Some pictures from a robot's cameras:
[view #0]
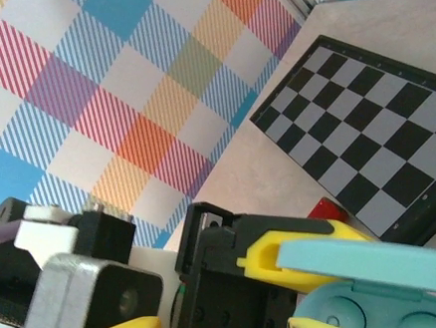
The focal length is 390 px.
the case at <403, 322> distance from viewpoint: 0.116m
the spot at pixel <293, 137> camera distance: 0.574m
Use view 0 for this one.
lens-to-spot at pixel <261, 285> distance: 0.187m
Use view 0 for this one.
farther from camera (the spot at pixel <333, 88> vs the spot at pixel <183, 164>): the spot at pixel <183, 164>
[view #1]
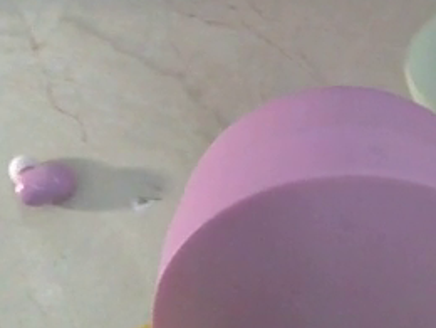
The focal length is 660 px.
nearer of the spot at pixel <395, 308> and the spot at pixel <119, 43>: the spot at pixel <395, 308>
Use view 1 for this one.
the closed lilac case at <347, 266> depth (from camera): 0.059m
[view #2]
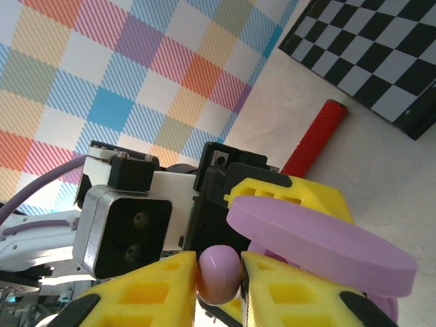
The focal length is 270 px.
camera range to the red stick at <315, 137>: 0.454m
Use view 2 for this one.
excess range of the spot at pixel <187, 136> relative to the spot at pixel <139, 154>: 0.601m
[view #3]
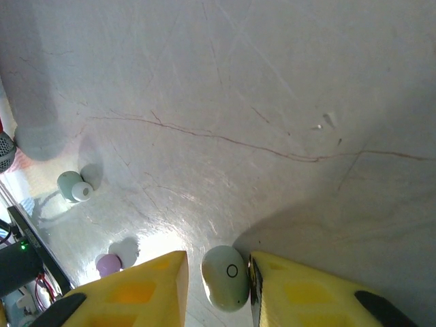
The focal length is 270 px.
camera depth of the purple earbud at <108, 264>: 0.177m
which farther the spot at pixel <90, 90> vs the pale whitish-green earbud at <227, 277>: the spot at pixel <90, 90>
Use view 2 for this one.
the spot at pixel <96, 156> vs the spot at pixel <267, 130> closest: the spot at pixel <96, 156>
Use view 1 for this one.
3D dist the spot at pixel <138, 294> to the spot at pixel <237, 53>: 0.102m
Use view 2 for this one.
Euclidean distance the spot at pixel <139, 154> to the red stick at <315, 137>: 0.367m
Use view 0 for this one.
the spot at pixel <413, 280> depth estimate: 0.091m
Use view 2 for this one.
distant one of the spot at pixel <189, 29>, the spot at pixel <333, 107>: the spot at pixel <189, 29>
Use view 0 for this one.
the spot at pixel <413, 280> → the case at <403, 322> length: 0.033m
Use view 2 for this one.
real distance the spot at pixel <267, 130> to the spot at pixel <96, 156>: 0.500m
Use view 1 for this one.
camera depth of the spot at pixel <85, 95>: 0.287m
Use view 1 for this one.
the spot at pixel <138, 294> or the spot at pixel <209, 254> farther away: the spot at pixel <138, 294>
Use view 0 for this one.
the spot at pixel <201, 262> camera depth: 0.165m
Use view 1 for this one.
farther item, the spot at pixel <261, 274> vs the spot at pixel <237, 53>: the spot at pixel <237, 53>
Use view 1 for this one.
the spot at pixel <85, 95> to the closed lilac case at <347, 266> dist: 0.241m
